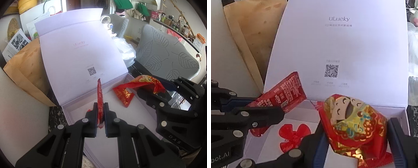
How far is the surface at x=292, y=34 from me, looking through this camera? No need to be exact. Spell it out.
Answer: twenty-eight centimetres
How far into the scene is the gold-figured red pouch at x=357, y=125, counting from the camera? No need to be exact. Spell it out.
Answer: ten centimetres
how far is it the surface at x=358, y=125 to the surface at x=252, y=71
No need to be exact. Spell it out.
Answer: twenty-eight centimetres
